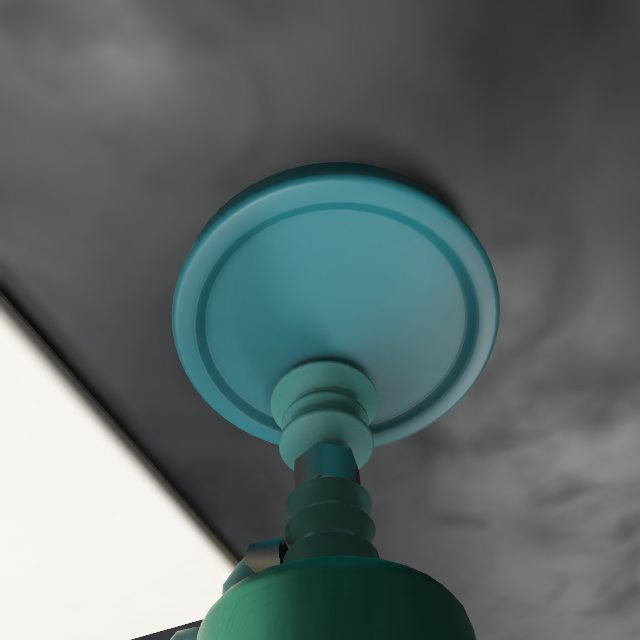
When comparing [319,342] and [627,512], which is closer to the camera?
[319,342]

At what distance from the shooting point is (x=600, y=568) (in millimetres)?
174

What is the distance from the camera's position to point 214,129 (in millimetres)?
98

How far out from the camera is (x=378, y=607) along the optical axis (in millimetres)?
61

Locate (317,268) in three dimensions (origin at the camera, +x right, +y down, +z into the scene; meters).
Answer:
(-0.001, -0.010, 0.105)

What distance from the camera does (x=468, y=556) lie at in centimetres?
16.9

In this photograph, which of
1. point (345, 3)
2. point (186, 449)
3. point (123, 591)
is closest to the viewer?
point (345, 3)

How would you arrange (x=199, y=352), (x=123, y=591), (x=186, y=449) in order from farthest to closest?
(x=123, y=591) > (x=186, y=449) > (x=199, y=352)

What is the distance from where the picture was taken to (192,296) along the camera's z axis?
0.348 feet

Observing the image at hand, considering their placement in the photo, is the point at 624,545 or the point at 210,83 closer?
the point at 210,83

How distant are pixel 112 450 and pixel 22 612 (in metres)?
0.084

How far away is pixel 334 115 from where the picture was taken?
3.81 inches

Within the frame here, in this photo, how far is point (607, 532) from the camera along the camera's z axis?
6.46 inches

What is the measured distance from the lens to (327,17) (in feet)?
0.291

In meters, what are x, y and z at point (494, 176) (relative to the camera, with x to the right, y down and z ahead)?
(0.035, -0.028, 0.104)

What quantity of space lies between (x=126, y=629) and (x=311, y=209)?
0.159 m

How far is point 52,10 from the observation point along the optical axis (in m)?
0.087

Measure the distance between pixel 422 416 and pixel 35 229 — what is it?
9.4 cm

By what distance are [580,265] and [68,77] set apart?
109 mm

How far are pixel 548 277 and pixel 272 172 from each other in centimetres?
6.5

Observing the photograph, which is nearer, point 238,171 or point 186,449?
point 238,171

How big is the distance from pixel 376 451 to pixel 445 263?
0.061 meters

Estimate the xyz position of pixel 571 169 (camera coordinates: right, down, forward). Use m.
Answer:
(0.050, -0.030, 0.103)
